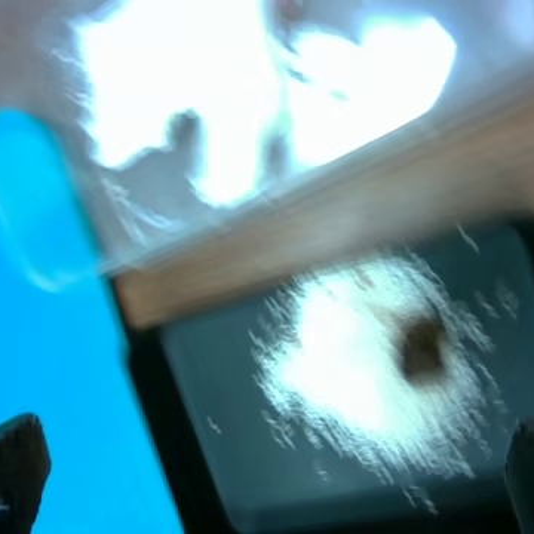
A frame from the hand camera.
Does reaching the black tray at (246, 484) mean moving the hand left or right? left
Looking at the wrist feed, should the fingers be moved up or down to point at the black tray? down
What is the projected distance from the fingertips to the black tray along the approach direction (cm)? around 18.2 cm
